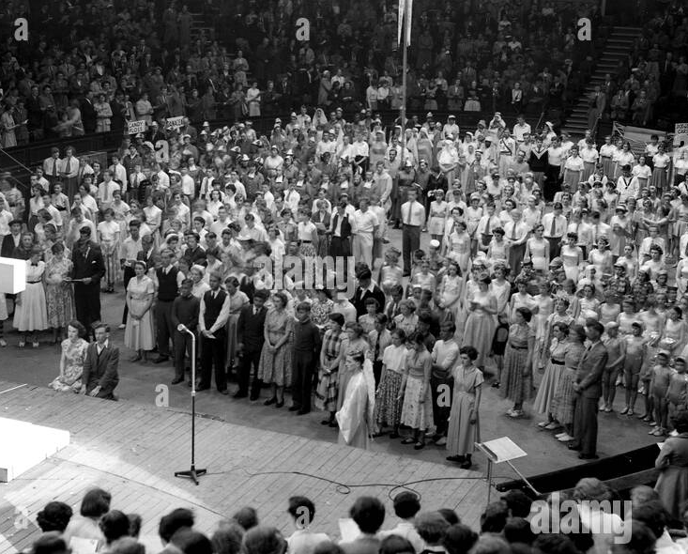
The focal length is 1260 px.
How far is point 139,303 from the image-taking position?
16482mm

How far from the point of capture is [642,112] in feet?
96.7

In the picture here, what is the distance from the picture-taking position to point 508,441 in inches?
405

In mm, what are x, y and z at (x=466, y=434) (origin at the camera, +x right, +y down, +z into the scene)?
(1314, 1696, 13532)

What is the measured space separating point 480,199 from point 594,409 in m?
7.19

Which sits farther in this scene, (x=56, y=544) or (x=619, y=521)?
(x=619, y=521)

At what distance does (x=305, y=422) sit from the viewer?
1480 centimetres

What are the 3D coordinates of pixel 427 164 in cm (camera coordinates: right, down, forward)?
(170, -228, 2573)

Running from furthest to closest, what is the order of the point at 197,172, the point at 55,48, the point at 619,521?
1. the point at 55,48
2. the point at 197,172
3. the point at 619,521

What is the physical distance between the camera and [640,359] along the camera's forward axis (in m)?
15.3

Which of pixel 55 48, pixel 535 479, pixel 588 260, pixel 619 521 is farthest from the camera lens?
pixel 55 48

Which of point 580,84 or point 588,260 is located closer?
point 588,260

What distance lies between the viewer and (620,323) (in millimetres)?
15583

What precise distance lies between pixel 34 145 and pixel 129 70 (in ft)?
13.3

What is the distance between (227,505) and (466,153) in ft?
52.0

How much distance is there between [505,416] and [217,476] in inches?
202

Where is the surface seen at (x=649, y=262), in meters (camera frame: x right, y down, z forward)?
(4.28, -0.20, 17.72)

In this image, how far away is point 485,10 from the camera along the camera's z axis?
34.7 m

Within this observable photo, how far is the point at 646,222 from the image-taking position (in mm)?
19839

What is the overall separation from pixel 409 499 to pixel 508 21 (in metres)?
28.2

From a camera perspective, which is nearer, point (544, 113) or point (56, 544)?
point (56, 544)

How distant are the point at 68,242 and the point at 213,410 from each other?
16.2 ft

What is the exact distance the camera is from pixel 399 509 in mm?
7426
